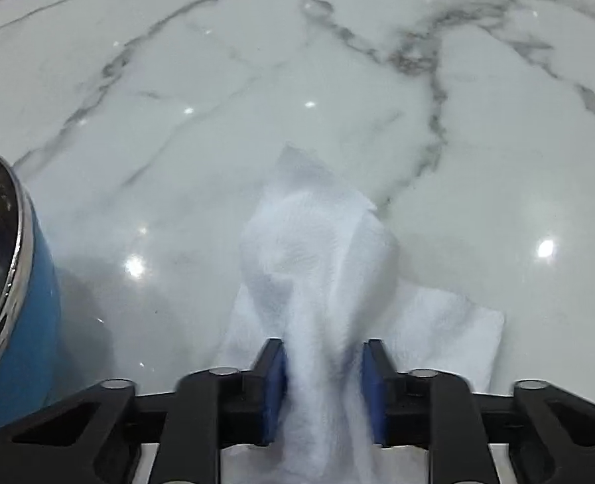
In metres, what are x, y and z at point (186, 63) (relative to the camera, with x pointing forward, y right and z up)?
(0.315, -0.076, 0.119)

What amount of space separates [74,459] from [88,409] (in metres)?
0.02

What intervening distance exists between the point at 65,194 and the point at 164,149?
60 mm

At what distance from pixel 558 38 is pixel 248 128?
0.25 m

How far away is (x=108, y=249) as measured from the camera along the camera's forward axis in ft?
0.73

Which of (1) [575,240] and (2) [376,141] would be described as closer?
(1) [575,240]

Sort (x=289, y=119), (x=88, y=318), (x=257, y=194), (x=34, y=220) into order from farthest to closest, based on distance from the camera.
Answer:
(x=289, y=119) → (x=257, y=194) → (x=88, y=318) → (x=34, y=220)

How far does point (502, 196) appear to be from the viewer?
226 mm

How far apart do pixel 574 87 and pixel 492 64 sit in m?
0.06

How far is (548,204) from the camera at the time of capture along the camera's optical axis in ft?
0.72

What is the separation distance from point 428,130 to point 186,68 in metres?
0.16

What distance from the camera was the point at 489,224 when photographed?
216 mm

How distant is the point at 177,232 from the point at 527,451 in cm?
18.4

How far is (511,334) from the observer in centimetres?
18.2

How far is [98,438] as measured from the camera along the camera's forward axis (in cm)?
6.9

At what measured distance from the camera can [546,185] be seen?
228 millimetres

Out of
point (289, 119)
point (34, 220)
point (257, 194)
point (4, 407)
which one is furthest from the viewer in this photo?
point (289, 119)

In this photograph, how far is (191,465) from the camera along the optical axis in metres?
0.06

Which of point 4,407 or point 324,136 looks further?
point 324,136

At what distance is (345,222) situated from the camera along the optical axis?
15.4 cm

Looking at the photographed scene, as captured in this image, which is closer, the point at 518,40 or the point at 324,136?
the point at 324,136

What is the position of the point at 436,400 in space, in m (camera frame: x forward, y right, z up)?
(0.087, 0.026, -0.030)

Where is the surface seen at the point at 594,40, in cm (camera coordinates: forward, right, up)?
(31.5, 23.0, 15.7)
